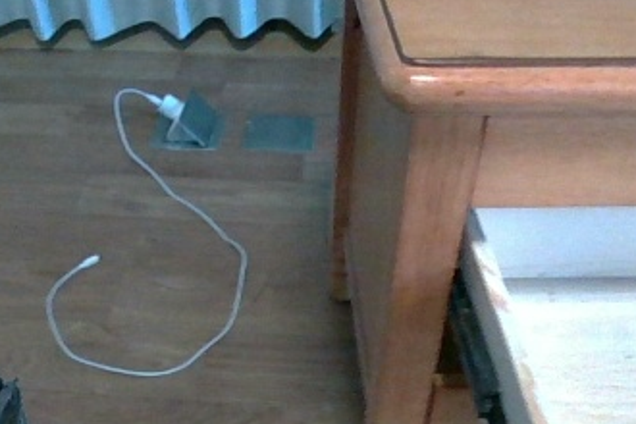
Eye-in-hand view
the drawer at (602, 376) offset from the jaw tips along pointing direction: 30.1 cm.
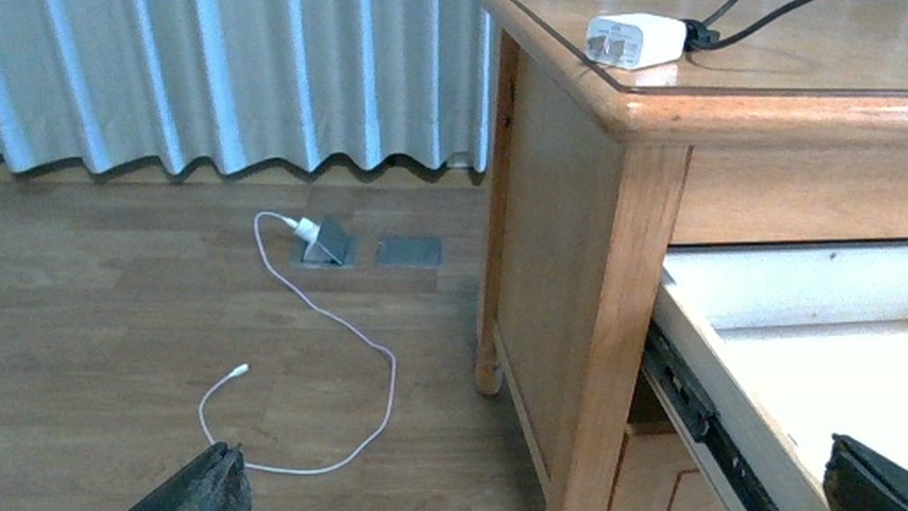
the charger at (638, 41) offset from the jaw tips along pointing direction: 33.2 cm.
